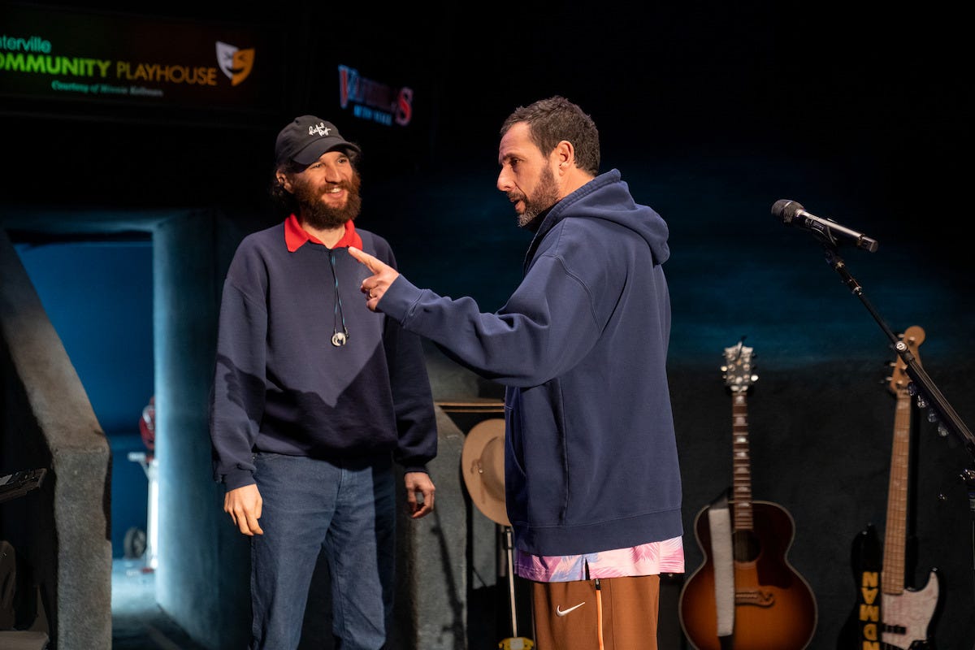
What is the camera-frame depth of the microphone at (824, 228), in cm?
309.2
